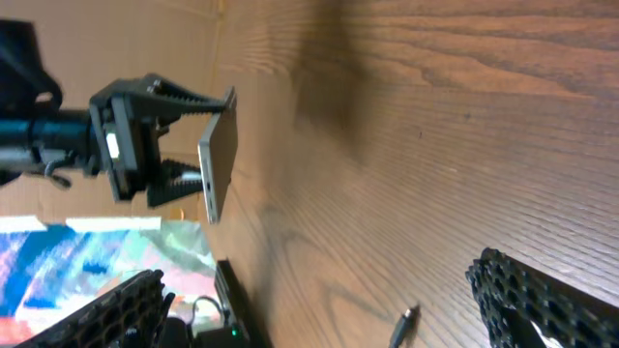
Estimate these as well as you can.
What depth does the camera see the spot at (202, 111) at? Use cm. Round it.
27 cm
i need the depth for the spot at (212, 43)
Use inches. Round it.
33 in
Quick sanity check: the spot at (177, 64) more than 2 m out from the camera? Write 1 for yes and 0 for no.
0
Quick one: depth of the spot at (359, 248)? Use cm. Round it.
29 cm
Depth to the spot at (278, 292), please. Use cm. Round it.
43 cm
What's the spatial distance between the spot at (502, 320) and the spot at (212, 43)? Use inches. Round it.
36 in
